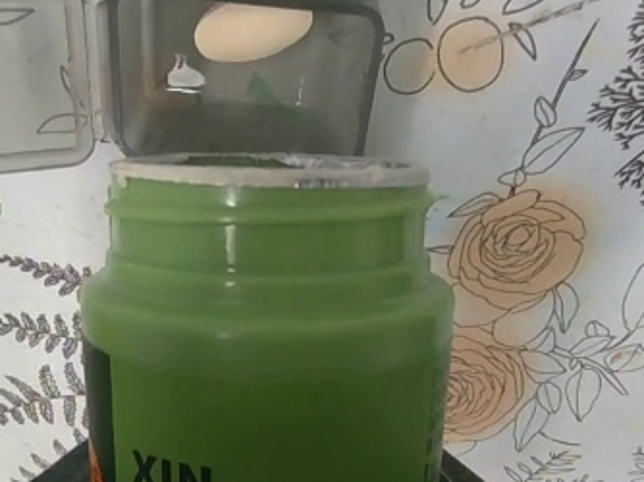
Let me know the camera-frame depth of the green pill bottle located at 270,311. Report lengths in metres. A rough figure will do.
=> Depth: 0.08 metres.
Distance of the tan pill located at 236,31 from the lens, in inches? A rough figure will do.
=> It's roughly 4 inches from the lens.
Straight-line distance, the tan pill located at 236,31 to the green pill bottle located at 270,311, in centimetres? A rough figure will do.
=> The distance is about 5 centimetres.
